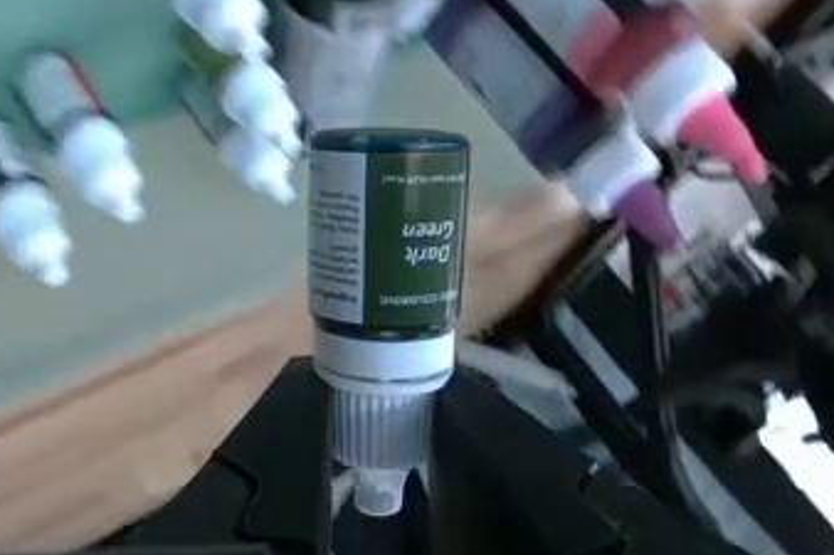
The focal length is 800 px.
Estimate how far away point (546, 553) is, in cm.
6.1
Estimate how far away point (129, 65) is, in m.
0.233
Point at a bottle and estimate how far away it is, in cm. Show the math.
Position in the image: (92, 159)
Endpoints: (29, 57), (136, 221)
Size in the image = sqrt((136 - 29)^2 + (221 - 57)^2) = 196 px
Physical size ≈ 5.1 cm
Distance = focal length * physical size / size in the image = 800 * 5.1 / 196 = 20.8 cm
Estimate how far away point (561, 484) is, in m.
0.071
